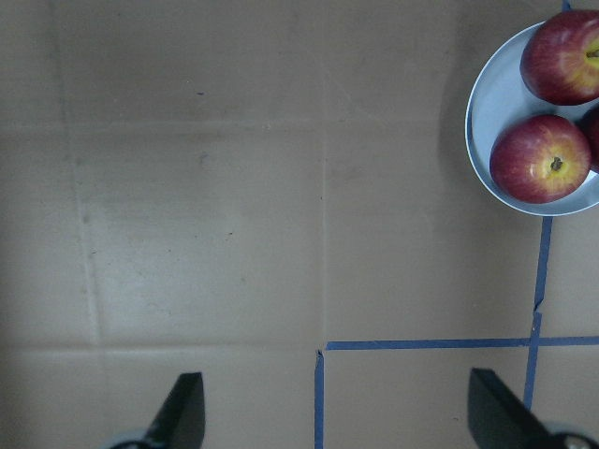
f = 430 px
What's the camera depth reading for the surface at <535, 378>? Report lengths in millimetres. Digits only.
487
What's the distance from my viewpoint to the surface at <326, 311>? Report lengths in millimetres. Digits only.
466
Estimate the camera's range to the surface at <567, 197>. Report lengths in millimetres. Digits only.
426
